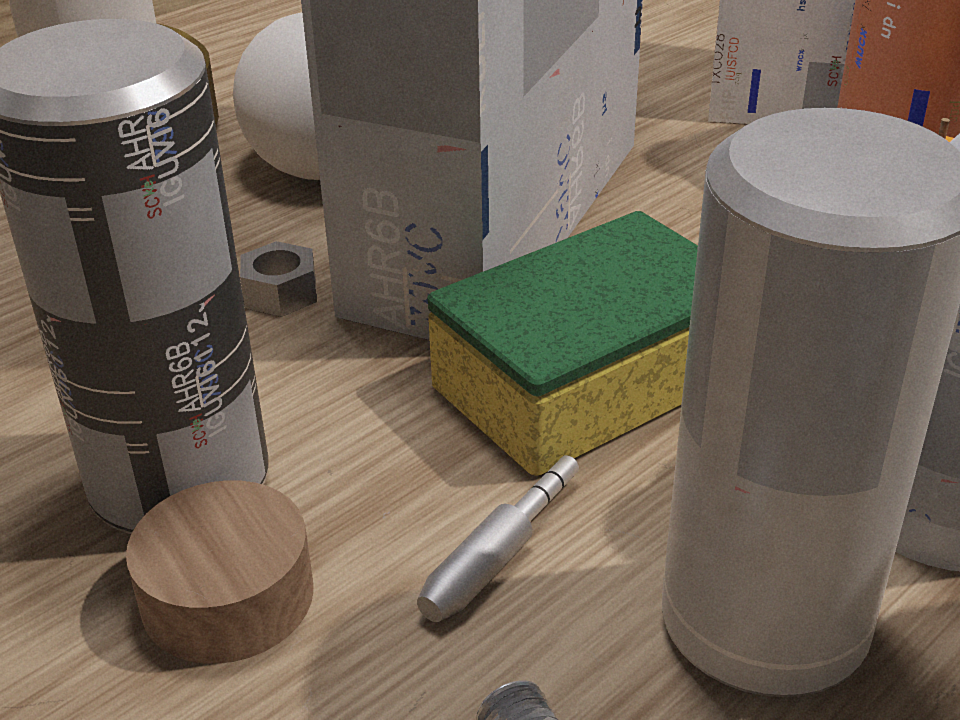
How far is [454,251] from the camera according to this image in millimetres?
394

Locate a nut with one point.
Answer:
[278,278]

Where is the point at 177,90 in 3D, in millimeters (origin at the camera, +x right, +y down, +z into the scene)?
(-68, -61, 278)

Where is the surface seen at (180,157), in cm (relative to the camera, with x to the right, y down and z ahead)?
(-6.9, -4.7, 28.5)

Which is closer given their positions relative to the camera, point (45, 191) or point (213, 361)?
point (45, 191)

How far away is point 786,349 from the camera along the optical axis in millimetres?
237

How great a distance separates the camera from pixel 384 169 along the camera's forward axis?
0.387m

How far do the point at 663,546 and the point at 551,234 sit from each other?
0.150 metres

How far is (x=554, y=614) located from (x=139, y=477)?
4.57 inches

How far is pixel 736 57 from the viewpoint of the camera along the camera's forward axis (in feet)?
1.741

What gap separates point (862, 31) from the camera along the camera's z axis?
18.40 inches

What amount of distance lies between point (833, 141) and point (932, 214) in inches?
1.18

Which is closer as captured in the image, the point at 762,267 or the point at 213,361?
the point at 762,267

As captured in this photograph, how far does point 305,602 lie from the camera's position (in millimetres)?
322

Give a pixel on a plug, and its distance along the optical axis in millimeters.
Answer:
[489, 547], 326 millimeters

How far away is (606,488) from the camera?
0.361 m

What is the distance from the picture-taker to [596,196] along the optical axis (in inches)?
19.55

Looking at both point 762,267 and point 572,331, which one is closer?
point 762,267
